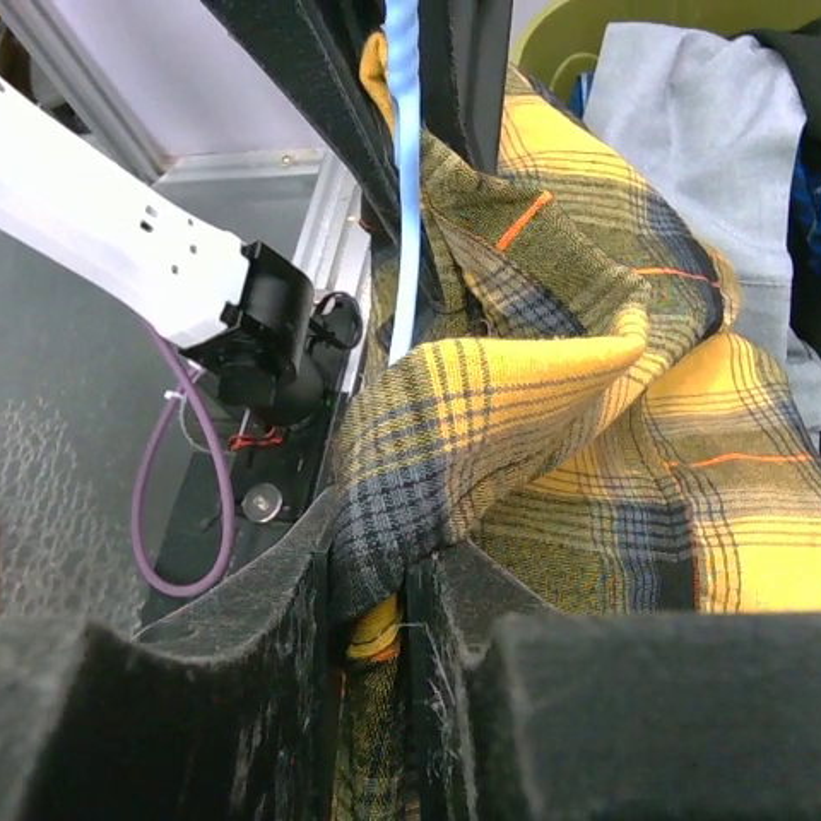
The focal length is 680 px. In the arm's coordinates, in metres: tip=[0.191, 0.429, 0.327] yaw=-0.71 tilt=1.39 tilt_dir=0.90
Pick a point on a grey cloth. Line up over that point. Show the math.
Grey cloth: at (700, 110)
Where the gripper would land: (506, 680)
Gap right in the image ≈ 0.144 m
Gap up in the image ≈ 0.260 m
Image right, in the arm's axes = (cos(yaw), sin(yaw)) = (cos(-0.71), sin(-0.71)) = (0.758, -0.652)
Image up, in the arm's axes = (-sin(yaw), cos(yaw)) = (0.652, 0.758)
Move = gap right × image right + gap up × image up = 0.144 × (0.758, -0.652) + 0.260 × (0.652, 0.758) = (0.279, 0.103) m
Goal = tip + move = (0.191, 0.429) + (0.279, 0.103) = (0.470, 0.532) m
Length of the move = √(0.279² + 0.103²) = 0.297 m
Already lined up (within 0.02 m)? 0.297 ≥ 0.02, so no
